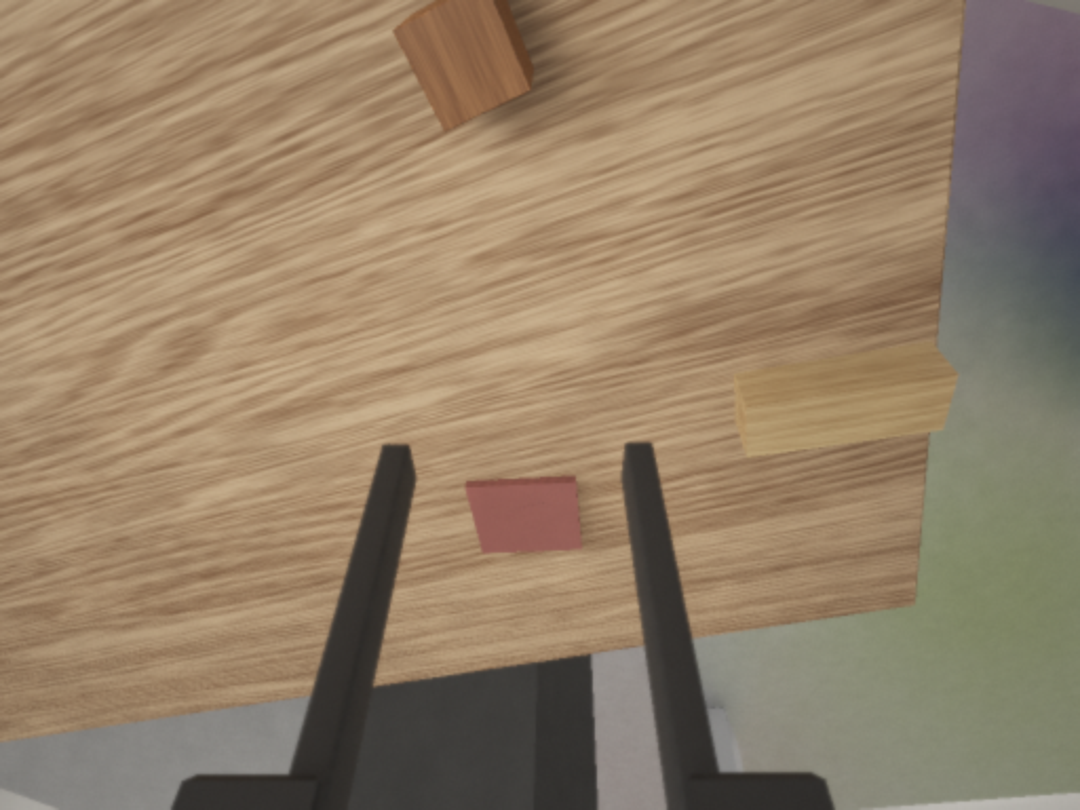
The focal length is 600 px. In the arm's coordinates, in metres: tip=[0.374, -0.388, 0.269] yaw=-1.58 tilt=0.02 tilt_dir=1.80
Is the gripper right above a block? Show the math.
Block: pixel (465, 58)
Going straight down, the gripper lands at: (539, 146)
Error right in the picture ~ -0.023 m
Error up in the picture ~ 0.038 m
Picture right, in the arm's axes = (cos(yaw), sin(yaw)) = (cos(-1.58), sin(-1.58)) = (-0.009, -1.000)
Picture up, in the arm's axes = (-sin(yaw), cos(yaw)) = (1.000, -0.009)
Move = error right * picture right + error up * picture up = -0.023 * (-0.009, -1.000) + 0.038 * (1.000, -0.009) = (0.038, 0.023) m
New position = tip + move = (0.374, -0.388) + (0.038, 0.023) = (0.412, -0.365) m
Distance to move = sqrt(0.038**2 + 0.023**2) = 0.044 m
Lined up (within 0.02 m)? 0.044 >= 0.02, so no
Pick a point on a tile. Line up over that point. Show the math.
Tile: pixel (526, 513)
Going straight down, the gripper lands at: (539, 146)
Error right in the picture ~ -0.012 m
Error up in the picture ~ -0.229 m
Picture right, in the arm's axes = (cos(yaw), sin(yaw)) = (cos(-1.58), sin(-1.58)) = (-0.009, -1.000)
Picture up, in the arm's axes = (-sin(yaw), cos(yaw)) = (1.000, -0.009)
Move = error right * picture right + error up * picture up = -0.012 * (-0.009, -1.000) + (-0.229) * (1.000, -0.009) = (-0.229, 0.014) m
New position = tip + move = (0.374, -0.388) + (-0.229, 0.014) = (0.145, -0.374) m
Distance to move = sqrt((-0.229)**2 + 0.014**2) = 0.229 m
Lined up to begin with (within 0.02 m)? 0.229 >= 0.02, so no
